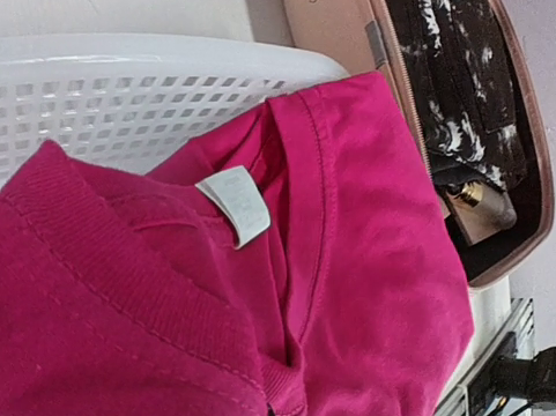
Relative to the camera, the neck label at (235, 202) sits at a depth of 144 mm.
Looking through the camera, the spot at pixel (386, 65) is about 238 mm away.
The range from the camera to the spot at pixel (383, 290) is 197 mm.
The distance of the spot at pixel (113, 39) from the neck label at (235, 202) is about 79 mm.
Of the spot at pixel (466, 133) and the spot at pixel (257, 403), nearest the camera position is the spot at pixel (257, 403).
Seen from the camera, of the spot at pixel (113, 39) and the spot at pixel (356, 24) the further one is the spot at pixel (356, 24).
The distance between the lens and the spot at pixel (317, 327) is 176 mm.
